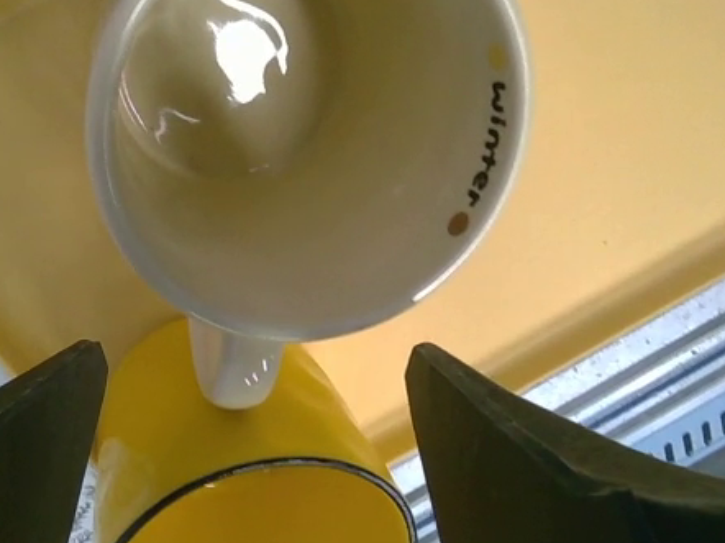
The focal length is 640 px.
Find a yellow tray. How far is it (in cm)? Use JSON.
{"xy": [661, 118], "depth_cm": 23.7}
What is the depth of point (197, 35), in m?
0.187
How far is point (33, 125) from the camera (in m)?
0.187
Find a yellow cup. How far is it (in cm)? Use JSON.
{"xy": [250, 530], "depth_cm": 22.0}
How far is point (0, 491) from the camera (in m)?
0.090
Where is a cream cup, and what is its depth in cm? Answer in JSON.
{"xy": [309, 102], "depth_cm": 20.2}
